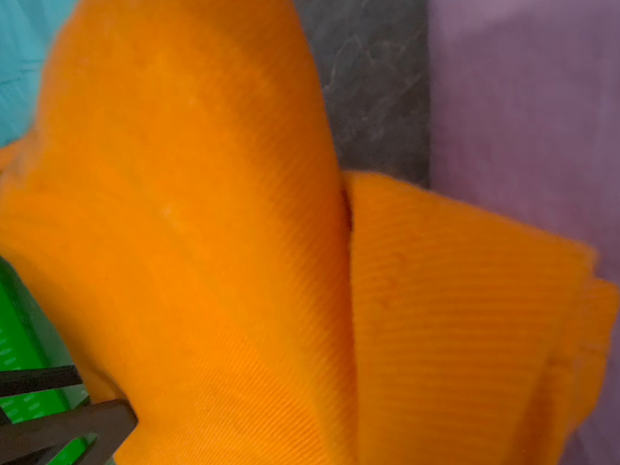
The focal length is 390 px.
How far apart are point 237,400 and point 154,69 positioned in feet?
0.294

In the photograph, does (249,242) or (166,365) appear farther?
(166,365)

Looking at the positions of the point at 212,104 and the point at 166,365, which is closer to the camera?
the point at 212,104

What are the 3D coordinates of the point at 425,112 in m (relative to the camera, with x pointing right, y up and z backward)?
(0.032, 0.030, -0.106)

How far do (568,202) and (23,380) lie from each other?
25.8cm

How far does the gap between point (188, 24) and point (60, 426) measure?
0.177 m

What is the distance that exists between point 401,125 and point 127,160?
2.69 inches

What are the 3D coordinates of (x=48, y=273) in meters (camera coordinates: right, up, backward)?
(-0.101, -0.017, -0.186)

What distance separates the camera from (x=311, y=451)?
11.1 cm

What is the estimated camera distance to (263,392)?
0.120m

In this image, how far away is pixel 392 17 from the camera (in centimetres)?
10.6

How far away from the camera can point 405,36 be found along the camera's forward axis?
105 millimetres

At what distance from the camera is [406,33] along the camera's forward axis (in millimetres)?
105

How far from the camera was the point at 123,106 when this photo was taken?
0.100 m

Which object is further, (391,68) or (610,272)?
(391,68)

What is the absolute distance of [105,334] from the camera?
0.183 metres

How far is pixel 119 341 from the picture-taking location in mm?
178

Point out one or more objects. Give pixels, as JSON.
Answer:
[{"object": "orange pants", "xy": [208, 232]}]
